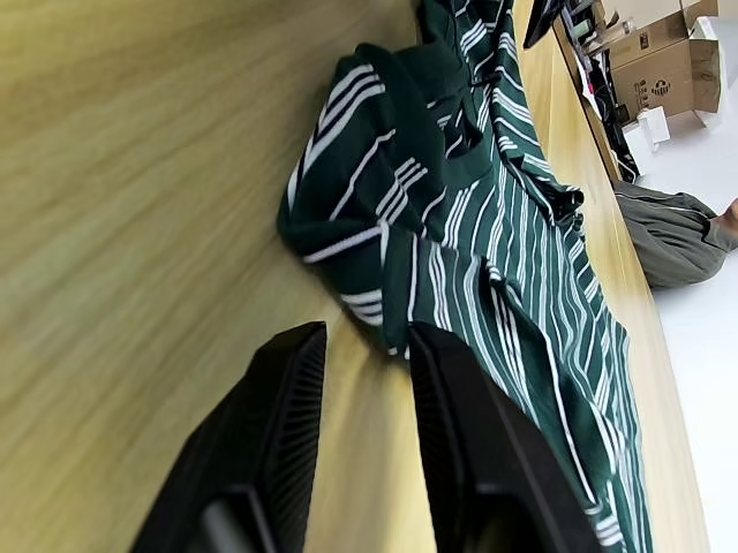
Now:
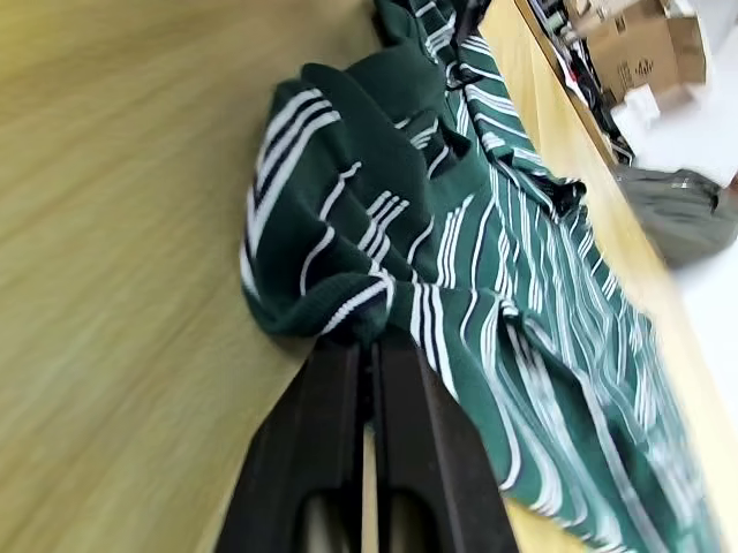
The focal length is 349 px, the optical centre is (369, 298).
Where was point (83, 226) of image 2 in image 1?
[218, 152]
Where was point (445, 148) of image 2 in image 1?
[462, 134]
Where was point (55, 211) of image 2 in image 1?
[202, 138]
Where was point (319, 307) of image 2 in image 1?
moved
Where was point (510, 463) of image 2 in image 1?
hidden
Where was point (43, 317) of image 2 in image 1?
[195, 208]
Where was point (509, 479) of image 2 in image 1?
hidden
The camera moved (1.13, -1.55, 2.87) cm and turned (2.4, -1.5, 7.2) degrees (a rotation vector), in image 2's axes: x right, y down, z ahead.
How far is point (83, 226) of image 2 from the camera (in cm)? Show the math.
In image 1: (218, 152)
Lens distortion: small
With the camera's turn undone = (218, 152) rotated by (-2.4, 1.5, -7.2) degrees = (215, 189)
Disparity in x = 215 - 83 = 132 px
Pixels from centre = 215 - 369 = -154 px
Depth = (focal length · move right - pixels from centre · move ahead) / disparity = (349 · 1.13 - (-154) · 2.87) / 132 = (394.37 - (-441.98)) / 132 = 836.35 / 132 = 6.3 cm
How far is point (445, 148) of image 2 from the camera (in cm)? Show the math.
In image 1: (462, 134)
Lens distortion: small
With the camera's turn undone = (462, 134) rotated by (-2.4, 1.5, -7.2) degrees = (450, 140)
Disparity in y = 140 - 148 = -8 px, too small to triangulate
Depth by eye ≈ 17.7 cm
